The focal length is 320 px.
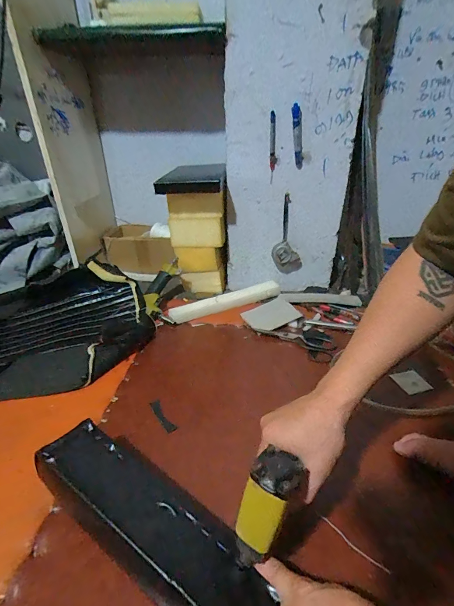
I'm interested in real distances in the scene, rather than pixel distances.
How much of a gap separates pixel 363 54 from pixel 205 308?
734 mm

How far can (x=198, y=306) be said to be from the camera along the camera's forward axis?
88.7 cm

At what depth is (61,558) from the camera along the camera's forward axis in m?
0.414

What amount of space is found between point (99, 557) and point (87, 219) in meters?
1.054

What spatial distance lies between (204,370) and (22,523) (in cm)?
39.8

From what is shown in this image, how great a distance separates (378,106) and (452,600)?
113.7 centimetres

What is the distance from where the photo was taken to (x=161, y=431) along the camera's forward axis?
587mm

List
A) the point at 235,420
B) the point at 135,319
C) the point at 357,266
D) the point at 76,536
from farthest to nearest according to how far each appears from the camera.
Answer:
the point at 357,266 > the point at 135,319 > the point at 235,420 > the point at 76,536

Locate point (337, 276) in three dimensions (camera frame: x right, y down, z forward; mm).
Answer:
(346, -83, 1001)

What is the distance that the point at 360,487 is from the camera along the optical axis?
19.31 inches

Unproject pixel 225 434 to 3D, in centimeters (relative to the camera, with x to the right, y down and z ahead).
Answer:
(-0.4, 24.1, 58.7)

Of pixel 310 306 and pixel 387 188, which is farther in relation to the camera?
pixel 387 188

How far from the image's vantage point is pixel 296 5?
0.754 meters

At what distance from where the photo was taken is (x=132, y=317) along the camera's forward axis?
2.693 feet

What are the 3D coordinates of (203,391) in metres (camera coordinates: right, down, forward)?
(-0.049, 0.187, 0.675)

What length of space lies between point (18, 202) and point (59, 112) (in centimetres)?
26.2

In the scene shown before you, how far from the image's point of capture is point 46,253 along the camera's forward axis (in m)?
0.925

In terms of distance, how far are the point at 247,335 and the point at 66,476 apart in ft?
1.654

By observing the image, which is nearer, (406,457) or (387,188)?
(406,457)

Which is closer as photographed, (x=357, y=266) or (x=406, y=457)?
(x=406, y=457)

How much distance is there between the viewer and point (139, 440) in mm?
566

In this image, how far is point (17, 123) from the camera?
37.71 inches

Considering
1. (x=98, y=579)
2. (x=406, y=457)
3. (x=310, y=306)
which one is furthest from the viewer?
(x=310, y=306)
